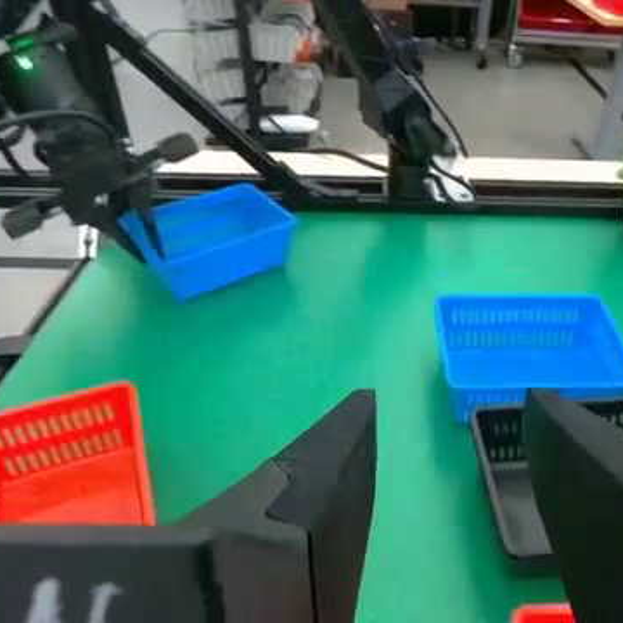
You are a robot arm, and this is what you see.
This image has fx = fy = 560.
Query: To move the blue basket at x=521, y=343 farther from the middle of the picture, which way would it have to go, left or right?
Result: right
Query: Tapping the red basket at x=44, y=461 on its left edge sends it which way, away from the centre or toward the centre of the image?
Result: toward the centre
